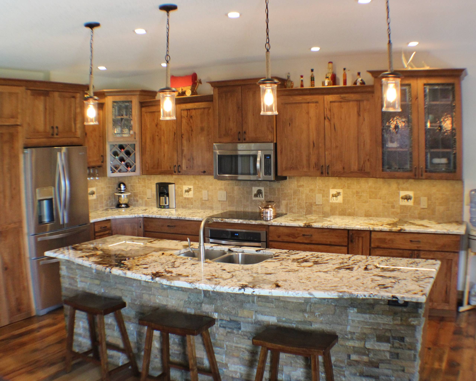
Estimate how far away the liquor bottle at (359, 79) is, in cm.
466.0
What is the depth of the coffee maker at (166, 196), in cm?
587.5
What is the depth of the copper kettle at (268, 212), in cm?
482.0
